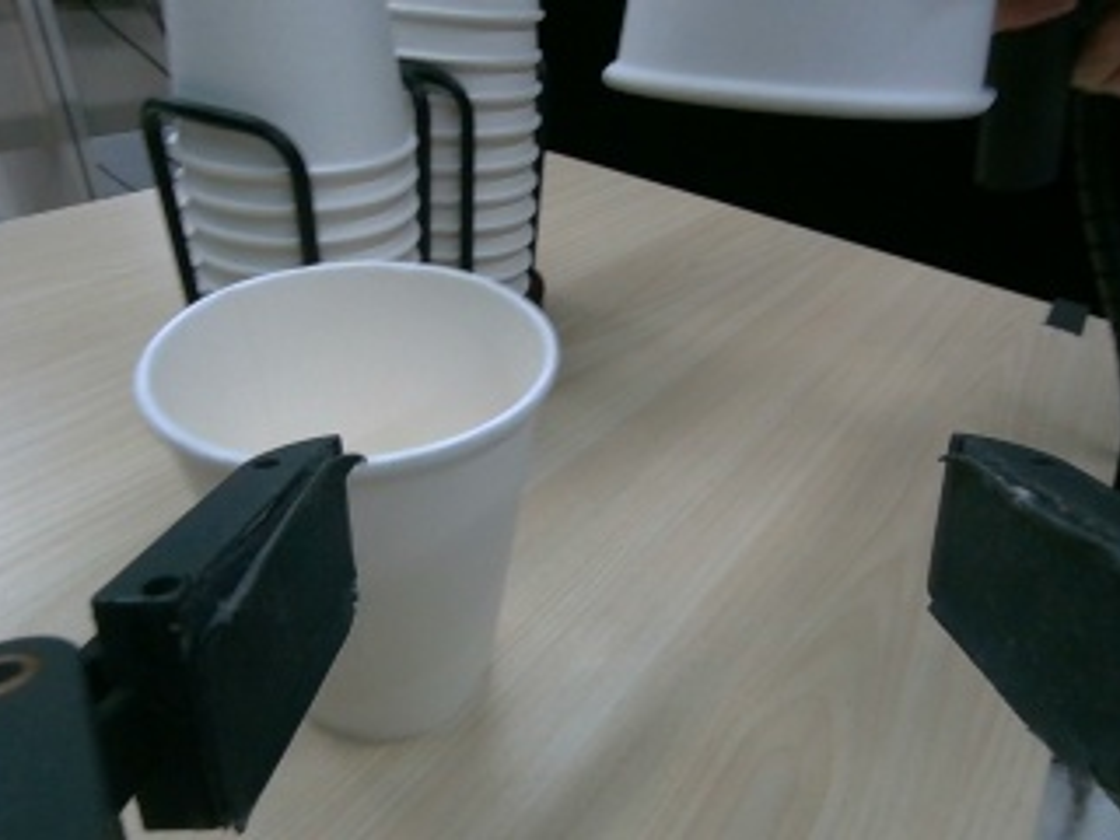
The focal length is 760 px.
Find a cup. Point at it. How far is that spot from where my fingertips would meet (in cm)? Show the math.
Where the fingertips would meet: at (649, 472), depth: about 11.4 cm
Cup: at (792, 57), depth: about 14.1 cm
Ahead = object depth - fingertip depth = 14.1 - 11.4 = 2.7 cm
Right of the fingertips: about 2.9 cm
Down from the fingertips: about -7.5 cm
Total distance = sqrt(ahead^2 + right^2 + down^2) = sqrt(2.7^2 + 2.9^2 + (-7.5)^2) = 8.5 cm
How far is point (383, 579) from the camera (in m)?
0.161
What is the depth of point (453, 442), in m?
0.142
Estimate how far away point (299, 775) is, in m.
0.197
